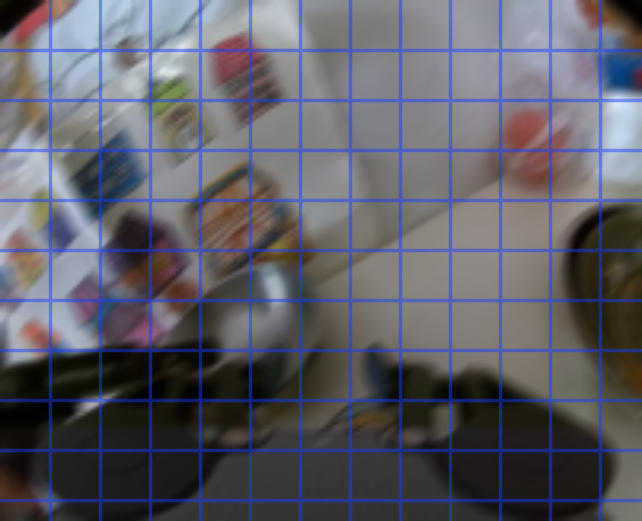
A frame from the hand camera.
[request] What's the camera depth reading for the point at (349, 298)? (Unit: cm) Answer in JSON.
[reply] {"result_cm": 22.7}
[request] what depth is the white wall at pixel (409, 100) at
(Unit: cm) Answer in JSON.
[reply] {"result_cm": 19.8}
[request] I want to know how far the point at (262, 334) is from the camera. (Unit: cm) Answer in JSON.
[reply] {"result_cm": 19.6}
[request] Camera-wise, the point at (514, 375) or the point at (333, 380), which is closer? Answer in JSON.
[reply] {"result": "point at (514, 375)"}
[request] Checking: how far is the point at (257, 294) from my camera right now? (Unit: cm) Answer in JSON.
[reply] {"result_cm": 20.1}
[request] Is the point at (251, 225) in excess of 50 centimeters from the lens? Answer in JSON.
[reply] {"result": false}
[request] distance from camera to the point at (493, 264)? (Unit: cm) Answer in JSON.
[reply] {"result_cm": 19.1}
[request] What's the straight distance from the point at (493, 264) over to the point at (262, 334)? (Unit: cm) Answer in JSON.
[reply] {"result_cm": 17.2}
